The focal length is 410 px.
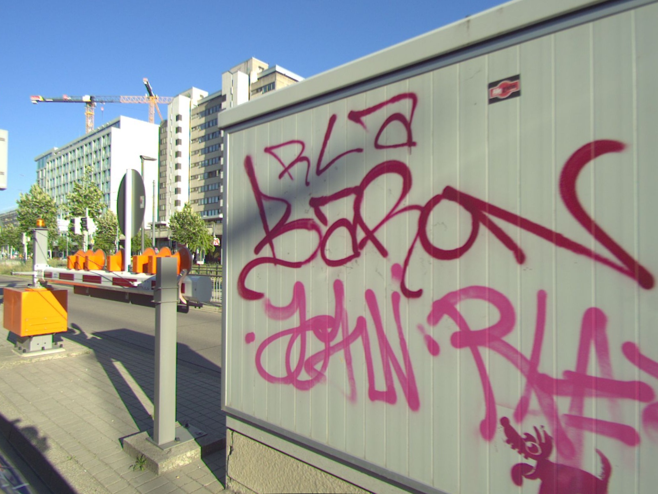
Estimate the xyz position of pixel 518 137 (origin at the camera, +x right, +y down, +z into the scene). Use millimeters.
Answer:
(619, -349, 1370)

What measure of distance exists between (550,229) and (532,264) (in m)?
0.11

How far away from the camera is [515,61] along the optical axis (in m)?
1.27

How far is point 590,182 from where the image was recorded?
1.18 metres

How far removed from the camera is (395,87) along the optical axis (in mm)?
1443

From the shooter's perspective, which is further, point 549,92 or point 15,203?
point 15,203

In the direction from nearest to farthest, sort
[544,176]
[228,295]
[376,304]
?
1. [544,176]
2. [376,304]
3. [228,295]

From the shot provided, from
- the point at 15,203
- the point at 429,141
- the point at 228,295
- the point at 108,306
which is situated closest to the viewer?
the point at 429,141

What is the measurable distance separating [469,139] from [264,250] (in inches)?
43.8

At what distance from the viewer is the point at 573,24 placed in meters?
1.20

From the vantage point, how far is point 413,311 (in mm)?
9478

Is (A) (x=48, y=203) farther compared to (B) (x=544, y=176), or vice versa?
(A) (x=48, y=203)

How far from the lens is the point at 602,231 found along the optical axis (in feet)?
3.99

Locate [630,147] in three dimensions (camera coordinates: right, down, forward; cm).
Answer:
(82, -26, 116)

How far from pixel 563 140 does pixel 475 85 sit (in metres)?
0.38

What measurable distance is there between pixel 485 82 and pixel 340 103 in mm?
561

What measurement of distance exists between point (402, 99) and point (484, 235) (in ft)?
1.77

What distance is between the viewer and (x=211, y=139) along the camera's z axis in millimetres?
2165

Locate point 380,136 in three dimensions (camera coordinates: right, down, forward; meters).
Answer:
(0.21, -0.44, 1.70)

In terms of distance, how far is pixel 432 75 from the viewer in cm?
137

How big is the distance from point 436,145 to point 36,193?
35207 mm

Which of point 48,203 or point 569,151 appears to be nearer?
point 569,151

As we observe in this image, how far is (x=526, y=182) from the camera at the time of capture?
4.11ft
